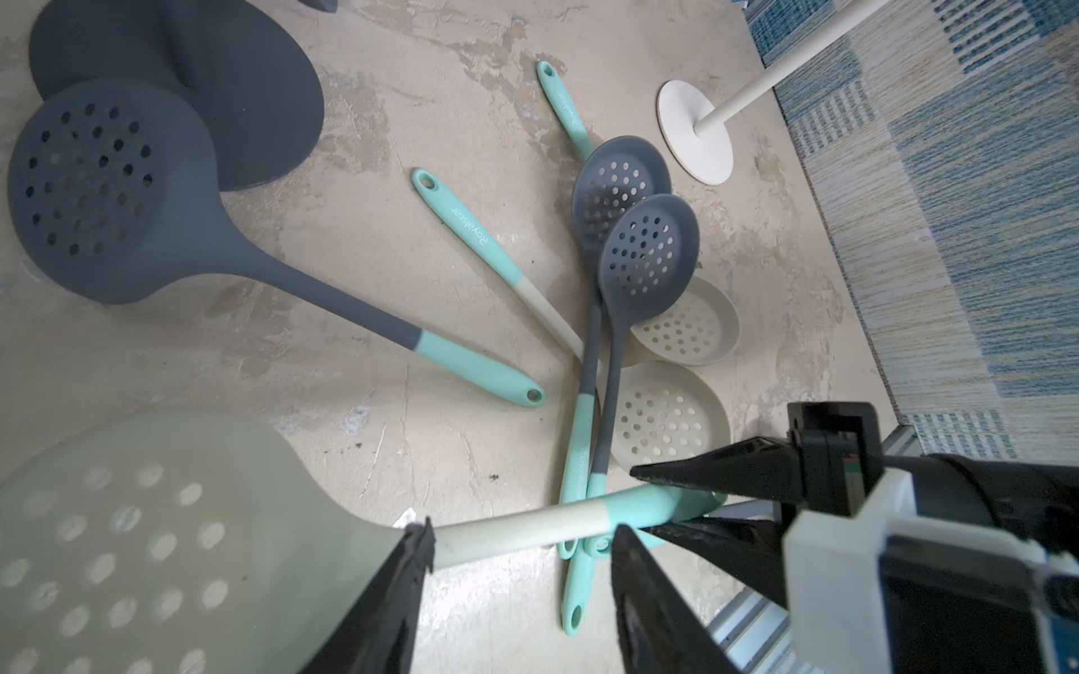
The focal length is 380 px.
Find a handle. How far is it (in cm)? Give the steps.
Location: (440, 197)
Endpoints: (414, 170), (582, 351)
Apparent span = sqrt((582 - 414)^2 + (351 - 170)^2) = 247 px
Real span ≈ 18.6 cm
Depth = focal length * real span / apparent span = 380 * 18.6 / 247 = 28.6 cm
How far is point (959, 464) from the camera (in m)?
0.162
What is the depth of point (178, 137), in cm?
17.1
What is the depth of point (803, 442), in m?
0.165
